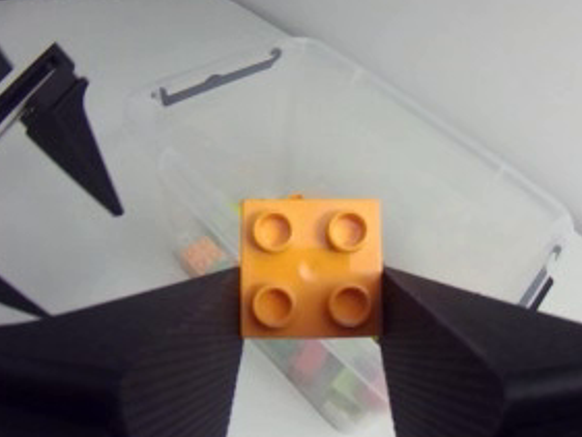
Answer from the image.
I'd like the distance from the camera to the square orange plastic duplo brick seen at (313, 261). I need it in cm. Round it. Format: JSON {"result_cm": 10}
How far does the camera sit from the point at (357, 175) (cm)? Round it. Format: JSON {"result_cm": 41}
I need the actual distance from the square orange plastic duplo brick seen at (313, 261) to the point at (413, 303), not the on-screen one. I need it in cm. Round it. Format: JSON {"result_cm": 3}
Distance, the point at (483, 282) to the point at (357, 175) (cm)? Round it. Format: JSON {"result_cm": 14}
